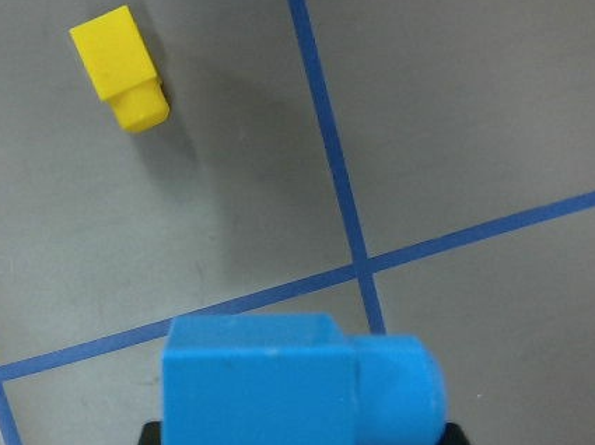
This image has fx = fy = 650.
Q1. how wide would u say the yellow block is
Answer in cm. Just the number.
A1. 3

Q2. Whats the length of the yellow block
Answer in cm. Just the number.
A2. 6

Q3. What depth does the camera see the yellow block at (cm)? Just the number.
A3. 32

